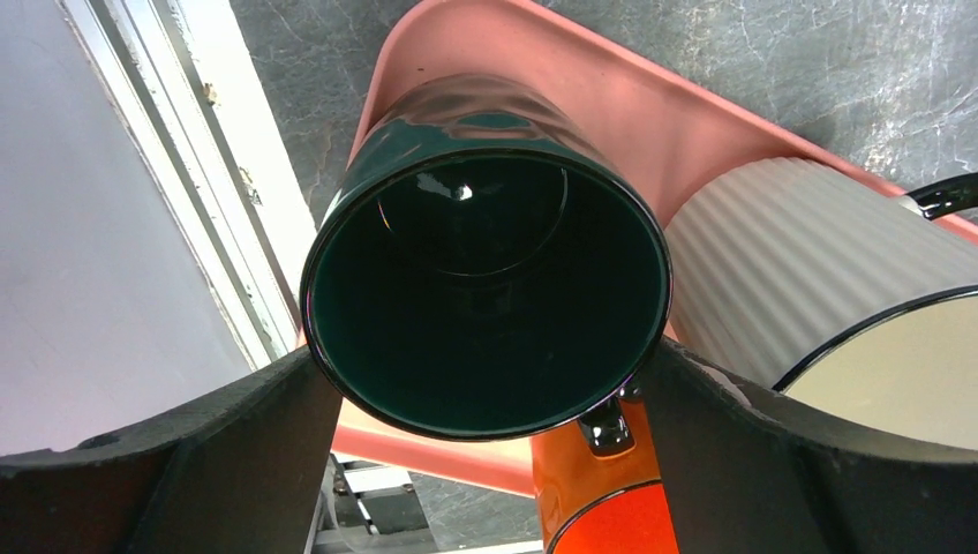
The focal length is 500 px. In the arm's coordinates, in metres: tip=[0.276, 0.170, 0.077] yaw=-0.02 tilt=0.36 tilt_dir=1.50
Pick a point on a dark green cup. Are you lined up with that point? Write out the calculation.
Dark green cup: pixel (487, 282)
Spot straight below the gripper: (488, 263)
Offset right in the image ≈ -0.001 m
Offset up in the image ≈ -0.005 m
Image right, in the arm's axes = (cos(yaw), sin(yaw)) = (cos(-0.02), sin(-0.02)) = (1.000, -0.020)
Image up, in the arm's axes = (-sin(yaw), cos(yaw)) = (0.020, 1.000)
Move = offset right × image right + offset up × image up = -0.001 × (1.000, -0.020) + (-0.005) × (0.020, 1.000) = (-0.001, -0.005) m
New position = tip + move = (0.276, 0.170) + (-0.001, -0.005) = (0.275, 0.165) m
Distance to move = √((-0.001)² + (-0.005)²) = 0.005 m
Lined up (within 0.02 m)? 0.005 < 0.02, so yes
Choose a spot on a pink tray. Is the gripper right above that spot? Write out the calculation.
Pink tray: pixel (670, 133)
Spot straight below the gripper: (488, 263)
Offset right in the image ≈ 0.068 m
Offset up in the image ≈ 0.044 m
Image right, in the arm's axes = (cos(yaw), sin(yaw)) = (cos(-0.02), sin(-0.02)) = (1.000, -0.020)
Image up, in the arm's axes = (-sin(yaw), cos(yaw)) = (0.020, 1.000)
Move = offset right × image right + offset up × image up = 0.068 × (1.000, -0.020) + 0.044 × (0.020, 1.000) = (0.069, 0.043) m
New position = tip + move = (0.276, 0.170) + (0.069, 0.043) = (0.345, 0.213) m
Distance to move = √(0.069² + 0.043²) = 0.081 m
Lined up (within 0.02 m)? 0.081 ≥ 0.02, so no
